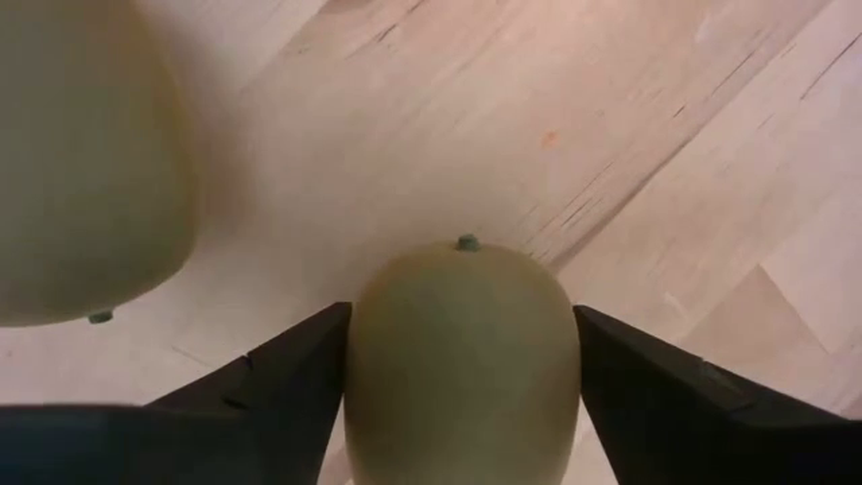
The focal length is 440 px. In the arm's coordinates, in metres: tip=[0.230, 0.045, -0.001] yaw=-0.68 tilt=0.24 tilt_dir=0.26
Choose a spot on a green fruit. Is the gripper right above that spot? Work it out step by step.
Green fruit: at (458, 352)
Where the gripper would land: (469, 319)
Gap right in the picture ~ -0.009 m
Gap up in the picture ~ 0.004 m
Picture right, in the arm's axes = (cos(yaw), sin(yaw)) = (cos(-0.68), sin(-0.68)) = (0.778, -0.629)
Picture up, in the arm's axes = (-sin(yaw), cos(yaw)) = (0.629, 0.778)
Move = gap right * picture right + gap up * picture up = -0.009 * (0.778, -0.629) + 0.004 * (0.629, 0.778) = (-0.004, 0.009) m
Target = tip + move = (0.230, 0.045) + (-0.004, 0.009) = (0.226, 0.054) m
Distance to move = sqrt((-0.004)**2 + 0.009**2) = 0.010 m
Lined up (within 0.02 m)? 0.010 < 0.02, so yes
